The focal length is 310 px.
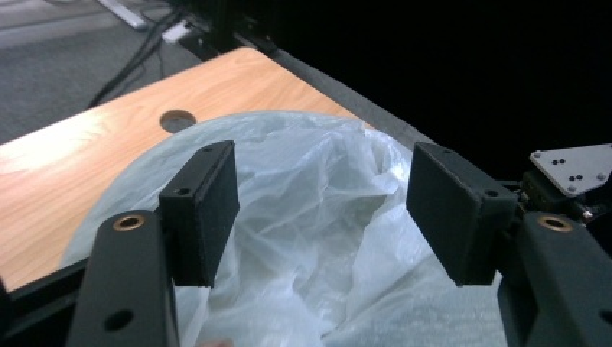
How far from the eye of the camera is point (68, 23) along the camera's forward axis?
1.47m

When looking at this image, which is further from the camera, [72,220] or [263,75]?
[263,75]

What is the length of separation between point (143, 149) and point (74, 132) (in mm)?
83

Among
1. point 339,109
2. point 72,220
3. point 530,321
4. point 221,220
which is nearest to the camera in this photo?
point 530,321

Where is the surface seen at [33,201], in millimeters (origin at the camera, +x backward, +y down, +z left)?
(-318, 29, 279)

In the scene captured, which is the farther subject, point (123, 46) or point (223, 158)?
point (123, 46)

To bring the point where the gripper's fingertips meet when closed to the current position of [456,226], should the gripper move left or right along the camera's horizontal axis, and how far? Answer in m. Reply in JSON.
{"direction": "right", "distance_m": 0.036}

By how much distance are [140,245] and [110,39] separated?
1805mm

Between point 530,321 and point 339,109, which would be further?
point 339,109

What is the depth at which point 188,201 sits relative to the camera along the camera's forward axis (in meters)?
0.07

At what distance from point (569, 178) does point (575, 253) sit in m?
0.29

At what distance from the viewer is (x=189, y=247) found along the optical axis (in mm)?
79

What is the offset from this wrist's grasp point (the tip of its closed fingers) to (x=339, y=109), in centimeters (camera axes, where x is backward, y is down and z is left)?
(-46.0, -11.2, -5.7)

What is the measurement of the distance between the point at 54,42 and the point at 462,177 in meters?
1.82

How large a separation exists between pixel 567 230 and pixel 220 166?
8.8cm

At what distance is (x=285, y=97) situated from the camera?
21.56 inches

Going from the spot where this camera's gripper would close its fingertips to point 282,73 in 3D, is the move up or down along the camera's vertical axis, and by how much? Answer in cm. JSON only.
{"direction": "up", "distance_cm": 18.4}

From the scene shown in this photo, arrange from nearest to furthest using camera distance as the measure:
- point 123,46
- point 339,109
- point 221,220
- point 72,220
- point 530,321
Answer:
point 530,321, point 221,220, point 72,220, point 339,109, point 123,46

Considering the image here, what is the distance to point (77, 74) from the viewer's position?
1.29 metres

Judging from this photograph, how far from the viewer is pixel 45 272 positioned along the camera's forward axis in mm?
282

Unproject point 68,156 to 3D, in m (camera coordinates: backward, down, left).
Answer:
(-0.360, -0.019, 0.275)

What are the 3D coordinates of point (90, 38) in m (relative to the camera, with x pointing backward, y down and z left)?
(-1.454, -0.633, 1.010)

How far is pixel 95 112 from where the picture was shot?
1.350 ft

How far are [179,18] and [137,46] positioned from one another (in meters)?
0.36

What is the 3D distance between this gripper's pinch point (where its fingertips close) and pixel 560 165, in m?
0.29

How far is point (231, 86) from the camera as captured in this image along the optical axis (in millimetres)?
525

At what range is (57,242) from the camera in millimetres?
300
